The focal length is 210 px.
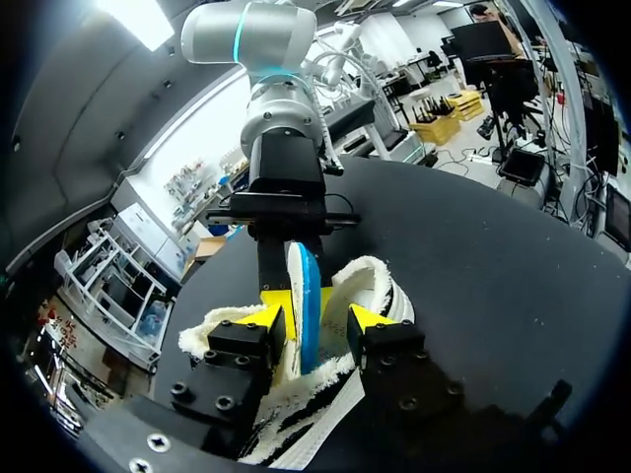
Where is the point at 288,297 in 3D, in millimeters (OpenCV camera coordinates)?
(-19, 44, 133)

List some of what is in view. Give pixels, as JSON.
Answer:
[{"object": "insole", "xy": [308, 286]}]

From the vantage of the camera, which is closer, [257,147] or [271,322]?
[271,322]

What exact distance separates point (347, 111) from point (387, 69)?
15.082 ft

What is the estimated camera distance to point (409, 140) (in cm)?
149.1

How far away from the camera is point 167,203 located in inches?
156.20

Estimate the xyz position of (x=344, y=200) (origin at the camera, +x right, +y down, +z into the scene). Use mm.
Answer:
(44, -50, 338)

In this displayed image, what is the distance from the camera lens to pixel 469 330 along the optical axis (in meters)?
0.103

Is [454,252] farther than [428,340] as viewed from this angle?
Yes

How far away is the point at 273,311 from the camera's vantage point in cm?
10.5

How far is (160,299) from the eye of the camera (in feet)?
8.233

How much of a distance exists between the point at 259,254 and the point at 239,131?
4670 mm

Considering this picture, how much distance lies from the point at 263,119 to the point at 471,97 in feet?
9.070

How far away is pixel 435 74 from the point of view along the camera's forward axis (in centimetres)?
387.8

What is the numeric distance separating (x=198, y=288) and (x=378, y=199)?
48.6cm

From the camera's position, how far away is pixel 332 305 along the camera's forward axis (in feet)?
0.494

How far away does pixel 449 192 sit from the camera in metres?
0.207

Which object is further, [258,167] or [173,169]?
[173,169]
